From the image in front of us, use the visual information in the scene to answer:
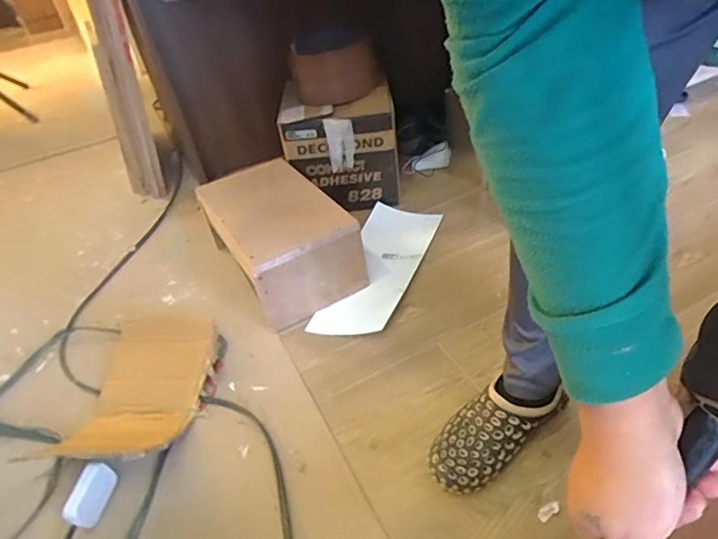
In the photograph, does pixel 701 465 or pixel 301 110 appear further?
pixel 301 110

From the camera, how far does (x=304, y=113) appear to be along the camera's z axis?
1204 millimetres

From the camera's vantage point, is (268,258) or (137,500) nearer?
(137,500)

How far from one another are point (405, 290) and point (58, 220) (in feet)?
3.350

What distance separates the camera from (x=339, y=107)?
1.188 m

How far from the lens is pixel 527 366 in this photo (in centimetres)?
69.4

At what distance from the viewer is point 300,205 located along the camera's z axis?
3.517 feet

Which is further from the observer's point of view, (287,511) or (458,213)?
(458,213)

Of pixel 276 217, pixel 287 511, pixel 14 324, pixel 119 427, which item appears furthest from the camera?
pixel 14 324

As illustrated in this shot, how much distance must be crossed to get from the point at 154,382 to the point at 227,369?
0.423ft

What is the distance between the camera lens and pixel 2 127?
211.1 centimetres

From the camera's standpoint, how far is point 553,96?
25.6 centimetres

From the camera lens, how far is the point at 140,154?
4.701ft

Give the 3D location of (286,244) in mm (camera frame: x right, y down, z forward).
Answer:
(-134, -48, 969)

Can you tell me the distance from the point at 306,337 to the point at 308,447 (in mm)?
245

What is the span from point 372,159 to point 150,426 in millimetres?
739

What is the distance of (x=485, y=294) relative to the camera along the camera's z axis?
1026 millimetres

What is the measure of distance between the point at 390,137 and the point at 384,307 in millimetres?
448

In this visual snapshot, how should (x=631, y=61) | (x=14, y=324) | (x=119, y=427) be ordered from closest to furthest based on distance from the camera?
(x=631, y=61) < (x=119, y=427) < (x=14, y=324)

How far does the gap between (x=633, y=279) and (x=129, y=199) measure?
1486 millimetres

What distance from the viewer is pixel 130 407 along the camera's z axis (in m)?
0.927

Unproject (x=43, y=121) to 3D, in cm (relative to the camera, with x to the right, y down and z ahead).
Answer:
(-126.7, -59.5, 214.7)

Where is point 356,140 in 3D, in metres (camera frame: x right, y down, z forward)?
(-0.005, -0.304, 1.201)
